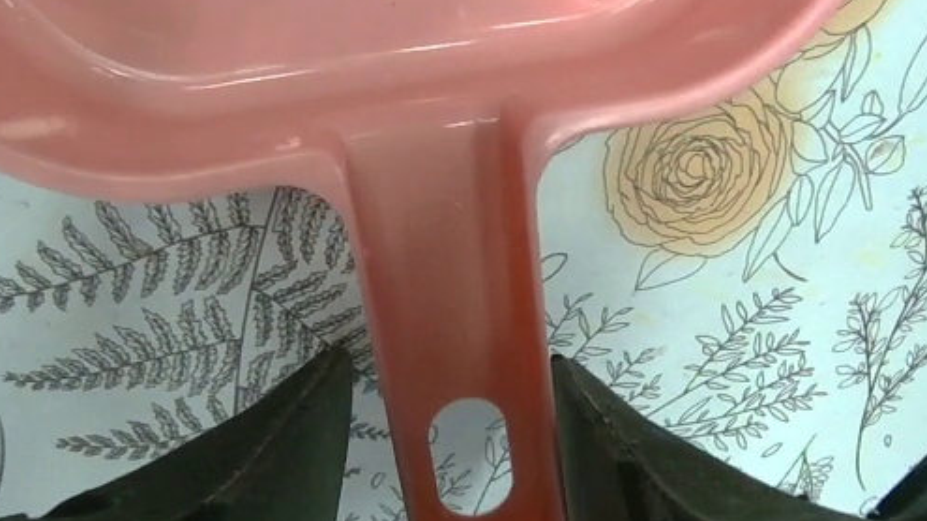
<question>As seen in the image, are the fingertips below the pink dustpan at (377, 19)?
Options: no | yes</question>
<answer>yes</answer>
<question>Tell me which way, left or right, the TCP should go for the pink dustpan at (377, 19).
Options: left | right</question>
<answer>left</answer>
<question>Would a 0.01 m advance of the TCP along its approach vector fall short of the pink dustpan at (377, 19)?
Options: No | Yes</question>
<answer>Yes</answer>
